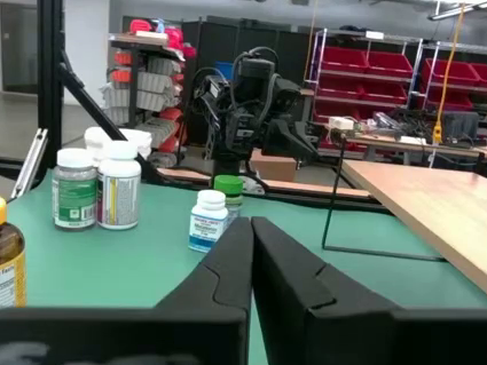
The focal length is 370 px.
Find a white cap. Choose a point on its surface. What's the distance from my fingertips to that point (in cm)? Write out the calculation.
Where the fingertips would meet: pixel (248, 230), depth ≈ 10.9 cm
White cap: pixel (75, 158), depth ≈ 53.0 cm
Forward = object depth − fingertip depth = 53.0 − 10.9 = 42.1 cm
Right of the fingertips ≈ -20.7 cm
Down from the fingertips ≈ -3.1 cm
Straight-line distance = √(forward² + right² + down²) = √(42.1² + (-20.7)² + (-3.1)²) = 47.0 cm
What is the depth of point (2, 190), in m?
0.745
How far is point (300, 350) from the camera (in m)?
0.062
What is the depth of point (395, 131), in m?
2.561
